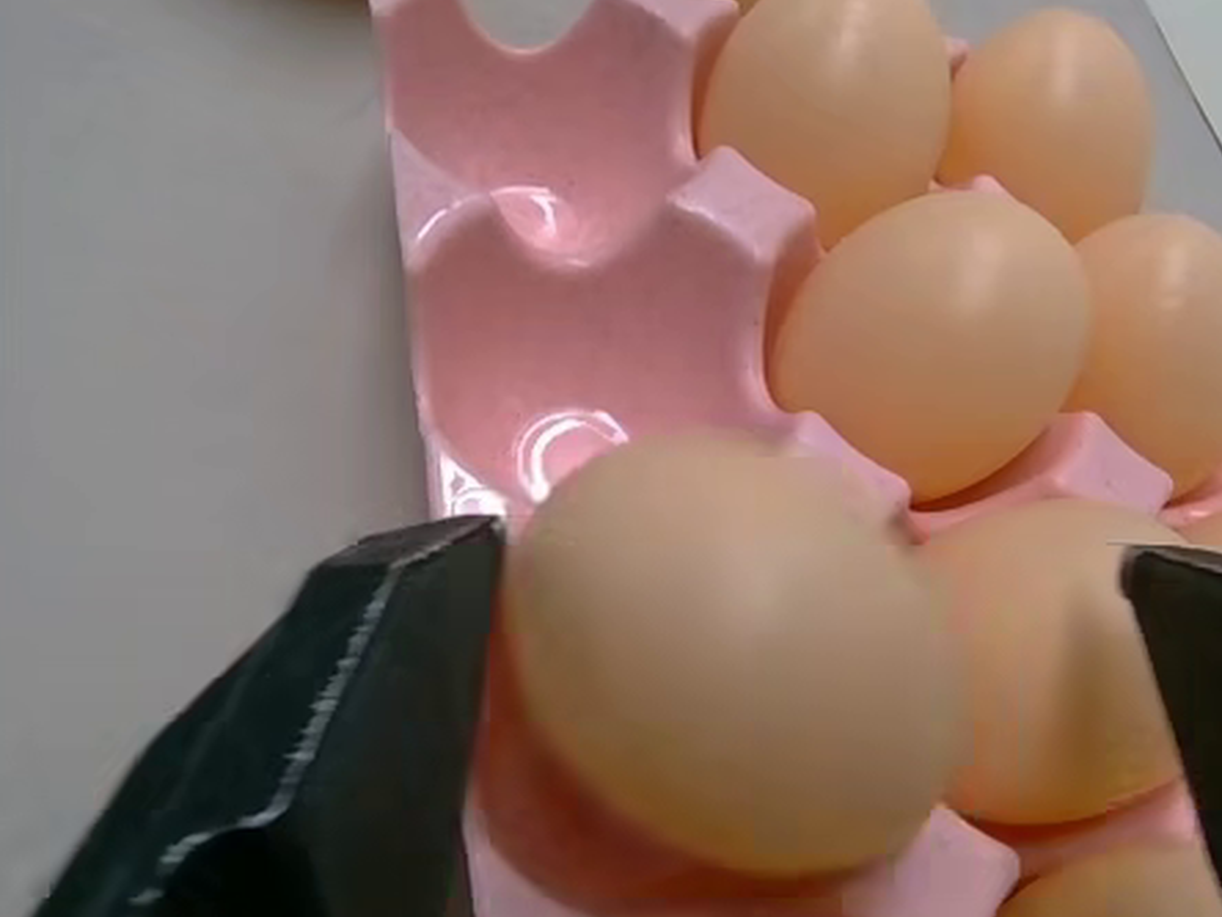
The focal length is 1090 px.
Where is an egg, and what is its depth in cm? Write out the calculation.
Pixel: (829, 75)
Edges: (744, 19), (935, 160)
Span in pixels = √((935 - 744)² + (160 - 19)²) = 237 px
True span ≈ 3.7 cm
Depth = focal length · true span / span in pixels = 1090 · 3.7 / 237 = 17.0 cm
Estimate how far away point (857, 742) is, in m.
0.099
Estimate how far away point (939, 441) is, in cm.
14.2
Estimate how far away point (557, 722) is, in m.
0.101
